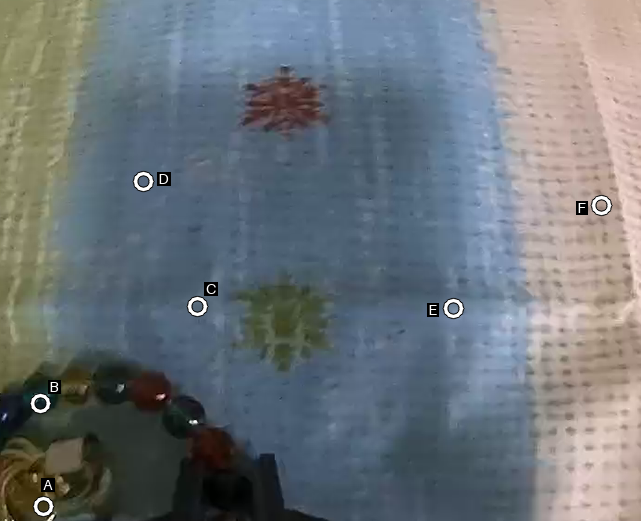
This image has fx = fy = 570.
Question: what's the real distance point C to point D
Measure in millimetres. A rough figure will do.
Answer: 37

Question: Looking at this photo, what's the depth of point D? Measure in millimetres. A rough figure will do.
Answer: 137

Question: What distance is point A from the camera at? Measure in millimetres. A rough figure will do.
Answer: 107

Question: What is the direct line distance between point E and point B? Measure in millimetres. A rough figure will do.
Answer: 97

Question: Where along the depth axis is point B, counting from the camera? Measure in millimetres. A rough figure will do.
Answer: 114

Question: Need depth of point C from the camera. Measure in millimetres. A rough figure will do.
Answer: 126

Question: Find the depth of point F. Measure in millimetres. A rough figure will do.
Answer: 139

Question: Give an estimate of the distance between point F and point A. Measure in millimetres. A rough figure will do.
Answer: 157

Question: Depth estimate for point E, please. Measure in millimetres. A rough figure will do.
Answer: 127

